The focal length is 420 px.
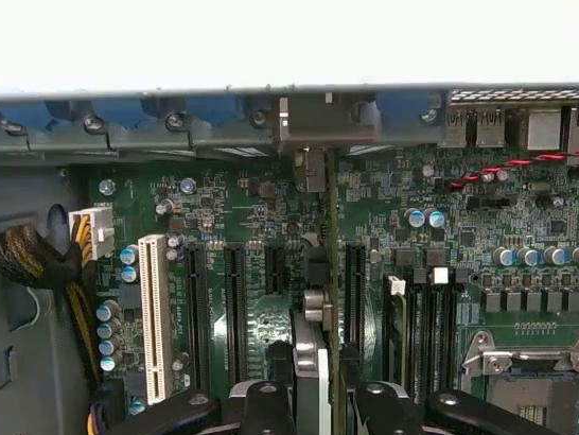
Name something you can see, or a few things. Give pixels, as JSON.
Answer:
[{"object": "gpu", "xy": [328, 274]}]

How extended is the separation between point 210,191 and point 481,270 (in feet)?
0.48

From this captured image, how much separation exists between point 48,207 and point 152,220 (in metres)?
0.05

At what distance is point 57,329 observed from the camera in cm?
19.6

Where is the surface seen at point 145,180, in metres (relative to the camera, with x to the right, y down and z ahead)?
(-0.073, -0.019, 0.212)

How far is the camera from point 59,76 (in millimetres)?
60

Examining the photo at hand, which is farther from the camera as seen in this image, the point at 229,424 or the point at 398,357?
the point at 398,357

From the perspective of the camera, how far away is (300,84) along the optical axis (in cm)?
6.0

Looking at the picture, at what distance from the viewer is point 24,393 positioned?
174 millimetres

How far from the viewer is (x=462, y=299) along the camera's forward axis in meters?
0.22

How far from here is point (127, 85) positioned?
0.197 feet

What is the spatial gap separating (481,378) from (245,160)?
170 mm

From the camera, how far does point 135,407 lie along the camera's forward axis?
218 mm

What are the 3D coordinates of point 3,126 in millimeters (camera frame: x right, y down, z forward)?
(-69, -22, 100)

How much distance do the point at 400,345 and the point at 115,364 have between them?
146mm

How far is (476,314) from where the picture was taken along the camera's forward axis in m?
0.22

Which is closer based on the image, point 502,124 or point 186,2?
point 186,2

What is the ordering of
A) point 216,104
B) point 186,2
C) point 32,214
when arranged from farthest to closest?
point 32,214
point 216,104
point 186,2
